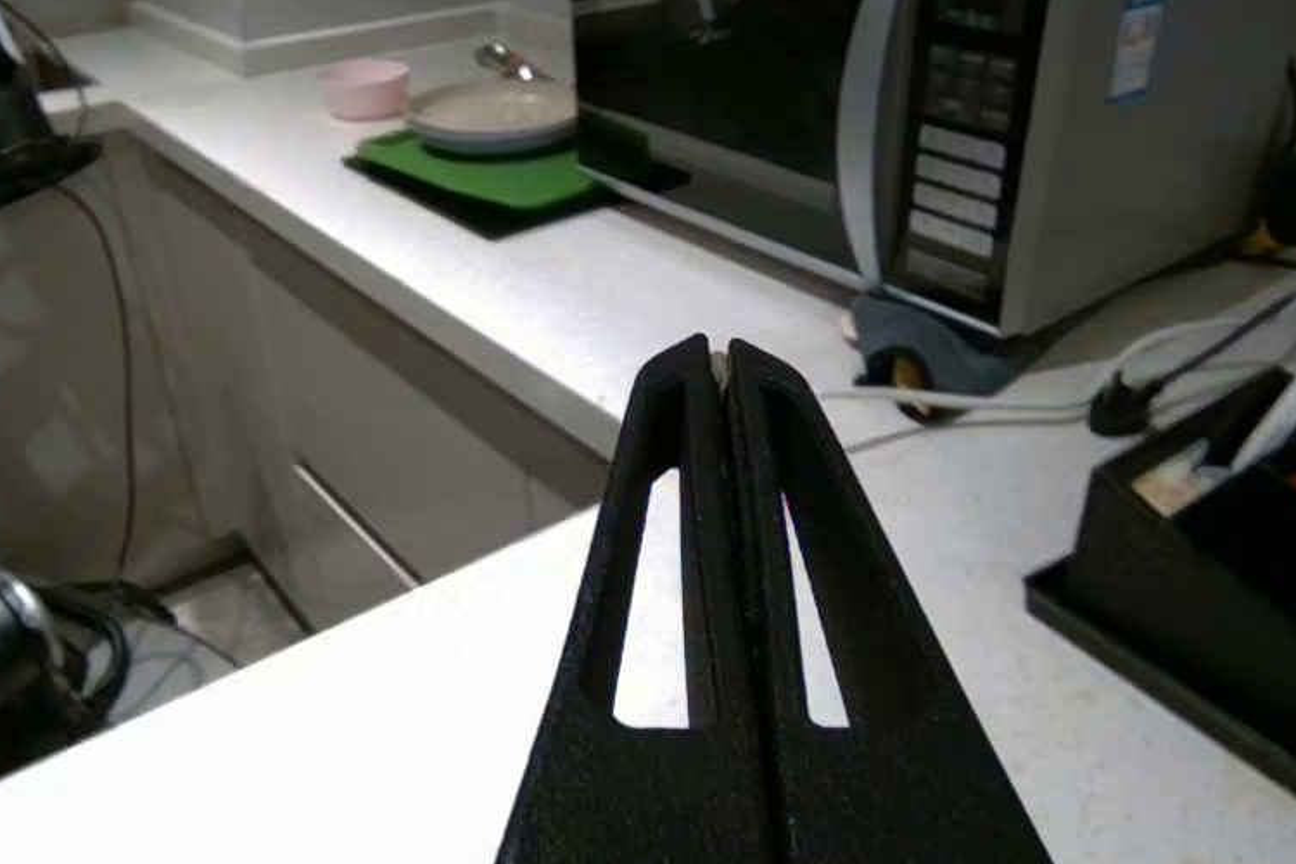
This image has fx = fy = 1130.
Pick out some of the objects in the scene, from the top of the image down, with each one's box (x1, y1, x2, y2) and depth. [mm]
- pink bowl: [320, 59, 410, 121]; 1303 mm
- white plate: [406, 79, 577, 156]; 1201 mm
- green cloth: [356, 131, 600, 214]; 1071 mm
- black power plug: [1087, 373, 1163, 439]; 687 mm

